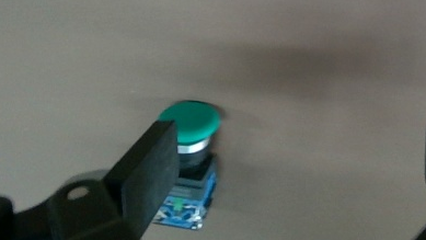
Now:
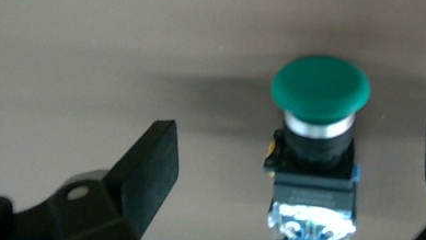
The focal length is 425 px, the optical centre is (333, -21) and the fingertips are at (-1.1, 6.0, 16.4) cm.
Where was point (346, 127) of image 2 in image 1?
[203, 146]
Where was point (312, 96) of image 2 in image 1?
[184, 127]
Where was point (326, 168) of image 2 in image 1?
[189, 172]
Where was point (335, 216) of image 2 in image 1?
[191, 204]
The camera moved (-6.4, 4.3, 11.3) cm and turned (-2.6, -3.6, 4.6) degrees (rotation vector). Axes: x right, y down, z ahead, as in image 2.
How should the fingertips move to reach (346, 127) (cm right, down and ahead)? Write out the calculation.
Match in image 1: (203, 146)
Lens distortion: small
With the camera's turn undone = (203, 146) rotated by (2.6, 3.6, -4.6) degrees = (246, 130)
Parallax in x = 246 − 346 = -100 px
Pixels from centre = 246 − 333 = -87 px
Depth = (focal length × move right − pixels from centre × move ahead) / parallax = (425 × (-6.4) − (-87) × 11.3) / (-100) = (-2720 − (-983.1)) / (-100) = -1736.9 / (-100) = 17.4 cm
Right of the camera = (x − centre x) × depth / focal length = (346 − 333) × 17.4 / 425 = 0.5 cm
Down from the camera = (y − centre y) × depth / focal length = (127 − (-21)) × 17.4 / 425 = 6.1 cm
From the fingertips = (right, down, depth) − fingertips = (0.5, 6.1, 17.4) − (-1.1, 6.0, 16.4) = (1.6, 0.1, 1.0) cm
Is that point where the fingertips would close? maybe
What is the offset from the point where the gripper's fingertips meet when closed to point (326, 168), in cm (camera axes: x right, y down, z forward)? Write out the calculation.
Match in image 1: (189, 172)
Lens distortion: small
With the camera's turn undone = (189, 172) rotated by (2.6, 3.6, -4.6) degrees = (235, 155)
Parallax in x = 235 − 326 = -91 px
Pixels from centre = 235 − 333 = -98 px
Depth = (focal length × move right − pixels from centre × move ahead) / parallax = (425 × (-6.4) − (-98) × 11.3) / (-91) = (-2720 − (-1107.4)) / (-91) = -1612.6 / (-91) = 17.7 cm
Right of the camera = (x − centre x) × depth / focal length = (326 − 333) × 17.7 / 425 = -0.3 cm
Down from the camera = (y − centre y) × depth / focal length = (168 − (-21)) × 17.7 / 425 = 7.9 cm
From the fingertips = (right, down, depth) − fingertips = (-0.3, 7.9, 17.7) − (-1.1, 6.0, 16.4) = (0.8, 1.9, 1.3) cm
Is that point where the fingertips would close? no
